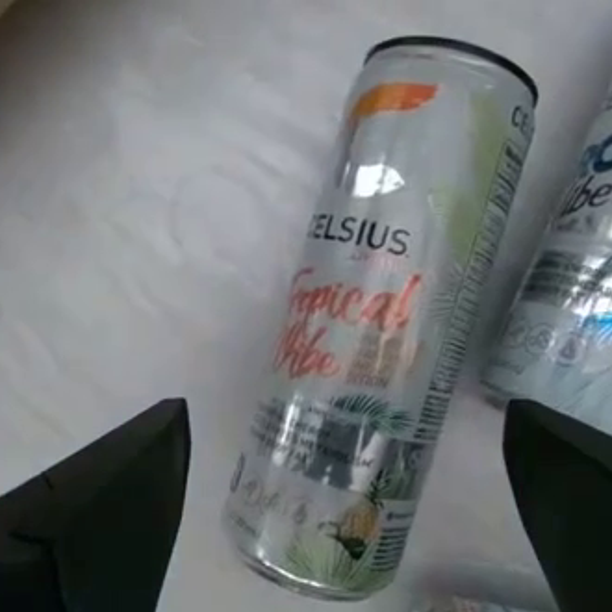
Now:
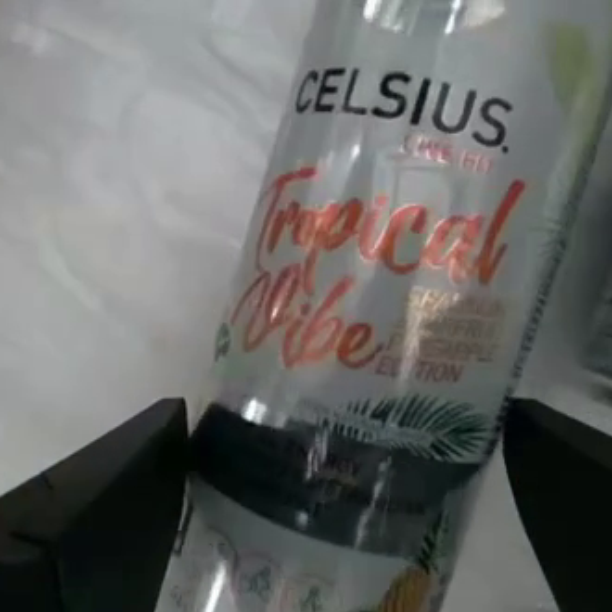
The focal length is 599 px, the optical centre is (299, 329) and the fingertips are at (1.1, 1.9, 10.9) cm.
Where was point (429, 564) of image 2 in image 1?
[377, 501]
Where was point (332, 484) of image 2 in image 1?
[312, 444]
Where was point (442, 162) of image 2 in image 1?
[372, 264]
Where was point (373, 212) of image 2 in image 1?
[336, 291]
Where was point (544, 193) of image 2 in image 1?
[430, 280]
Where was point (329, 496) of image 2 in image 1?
[310, 450]
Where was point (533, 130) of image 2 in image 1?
[421, 246]
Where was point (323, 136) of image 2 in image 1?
[316, 251]
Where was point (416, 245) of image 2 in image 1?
[358, 309]
